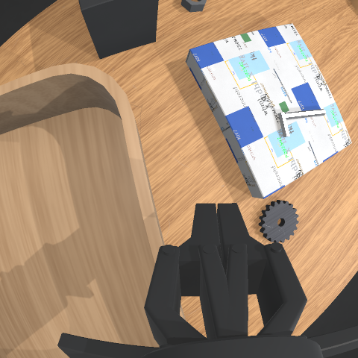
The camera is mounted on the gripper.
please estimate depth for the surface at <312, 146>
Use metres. The camera sees the surface at <312, 146> at a depth of 0.211m.
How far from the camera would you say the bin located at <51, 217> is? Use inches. The bin located at <51, 217> sits 8.1in from the camera.
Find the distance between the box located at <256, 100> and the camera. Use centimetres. The box located at <256, 100> lies at roughly 20.4cm from the camera.
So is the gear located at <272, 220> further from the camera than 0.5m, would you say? no
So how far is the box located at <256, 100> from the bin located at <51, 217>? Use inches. The direct distance between the box located at <256, 100> and the bin located at <51, 217> works out to 8.7in.
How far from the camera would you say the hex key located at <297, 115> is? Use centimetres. Looking through the camera, the hex key located at <297, 115> is about 20.3cm away.
